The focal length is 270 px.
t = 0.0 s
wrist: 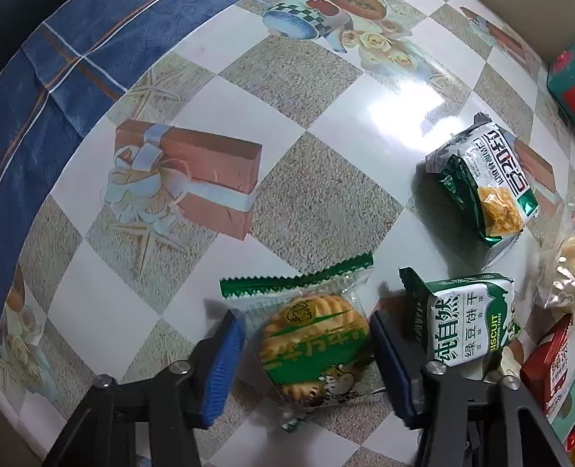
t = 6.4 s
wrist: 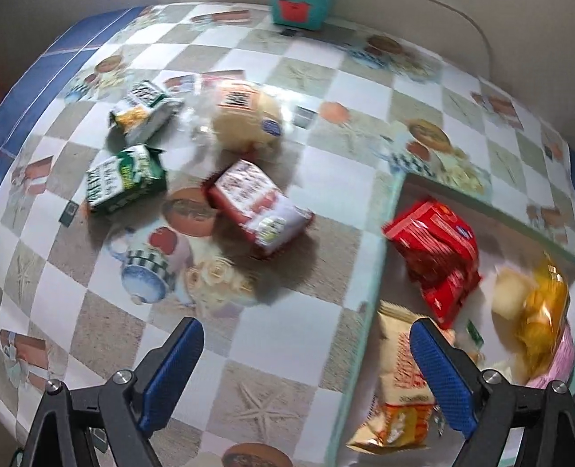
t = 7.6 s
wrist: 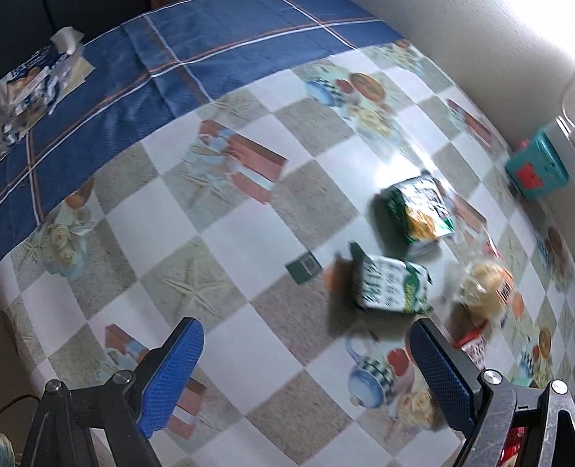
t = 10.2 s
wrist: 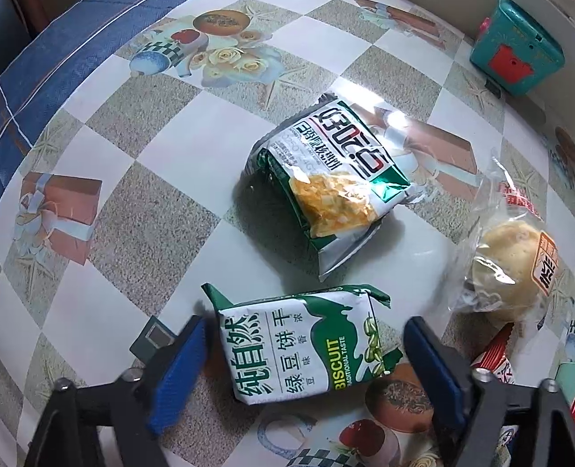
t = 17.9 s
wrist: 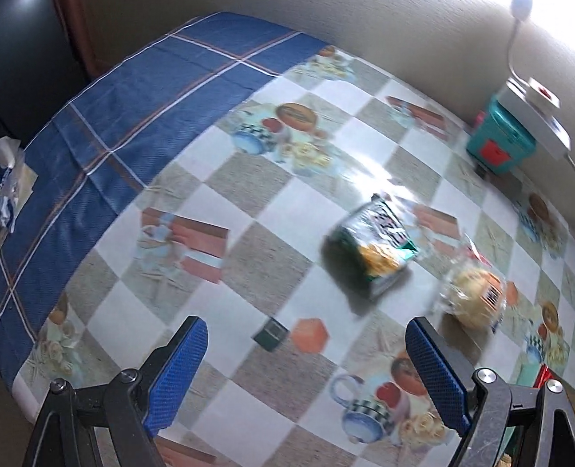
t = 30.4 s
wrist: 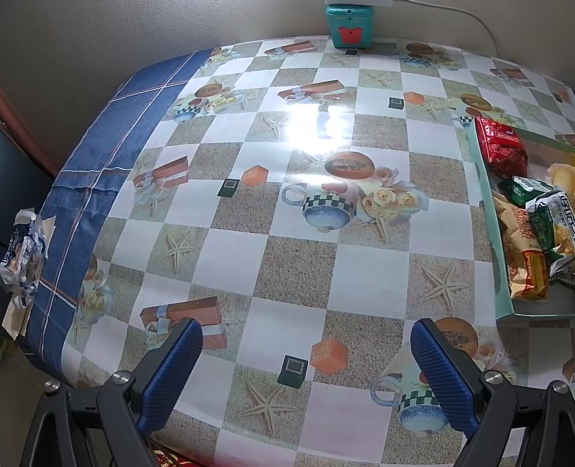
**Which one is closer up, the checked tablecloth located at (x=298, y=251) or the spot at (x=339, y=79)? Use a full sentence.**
In this photo, of the checked tablecloth located at (x=298, y=251) and the spot at (x=339, y=79), the one closer to the camera is the checked tablecloth located at (x=298, y=251).

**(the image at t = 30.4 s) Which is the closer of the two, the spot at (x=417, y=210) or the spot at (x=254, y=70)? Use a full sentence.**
Checking the spot at (x=417, y=210) against the spot at (x=254, y=70), the one with less depth is the spot at (x=417, y=210).

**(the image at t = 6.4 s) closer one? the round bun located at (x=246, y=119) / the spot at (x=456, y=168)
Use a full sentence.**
When the round bun located at (x=246, y=119) and the spot at (x=456, y=168) are compared by distance to the camera, the closer is the round bun located at (x=246, y=119).

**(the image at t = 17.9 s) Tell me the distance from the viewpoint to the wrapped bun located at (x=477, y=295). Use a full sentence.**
Looking through the camera, the wrapped bun located at (x=477, y=295) is about 18.9 cm away.

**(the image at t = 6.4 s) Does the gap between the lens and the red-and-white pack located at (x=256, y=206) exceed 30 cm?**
no

